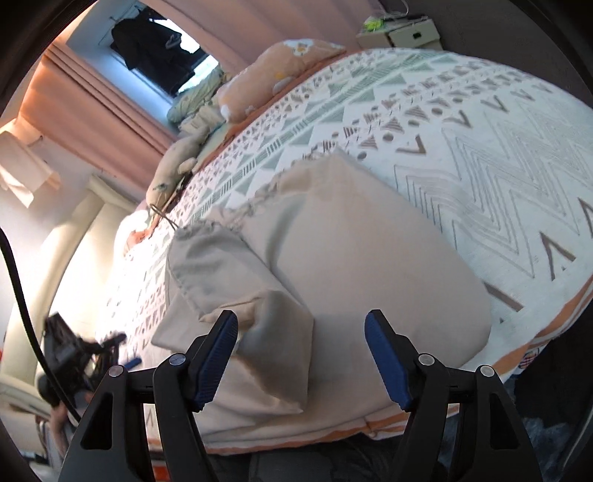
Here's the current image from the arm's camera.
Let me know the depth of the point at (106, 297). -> around 30.6 in
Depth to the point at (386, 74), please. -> around 14.1 in
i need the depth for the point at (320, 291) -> around 7.5 in
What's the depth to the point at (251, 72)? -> around 31.2 in
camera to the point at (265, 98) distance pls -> around 32.9 in
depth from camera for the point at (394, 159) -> around 8.6 in
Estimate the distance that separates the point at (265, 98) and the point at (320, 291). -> around 38.7 in
